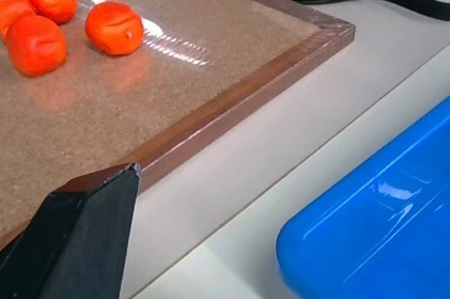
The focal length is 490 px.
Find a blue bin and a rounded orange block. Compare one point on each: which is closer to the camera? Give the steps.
Blue bin: at (381, 259), depth ≈ 22.6 cm
Rounded orange block: at (36, 41), depth ≈ 32.9 cm
Compare the depths: 22.6 < 32.9
Closer: blue bin
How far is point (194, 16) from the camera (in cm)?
39.6
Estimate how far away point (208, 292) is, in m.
0.22
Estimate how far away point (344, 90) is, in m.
0.33
